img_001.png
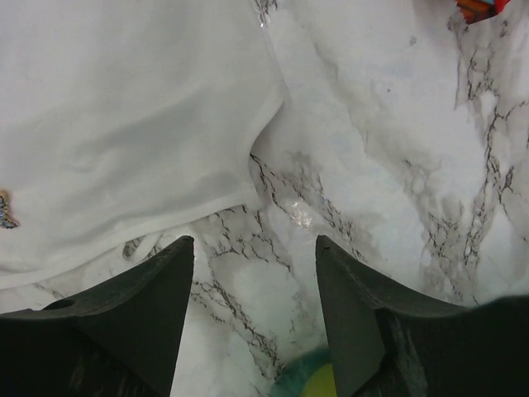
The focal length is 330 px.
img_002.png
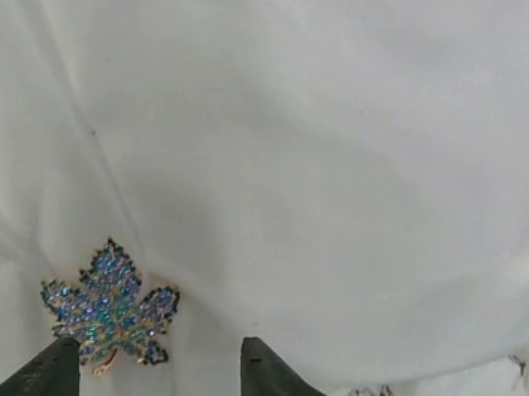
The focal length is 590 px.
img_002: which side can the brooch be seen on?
left
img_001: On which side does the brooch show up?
left
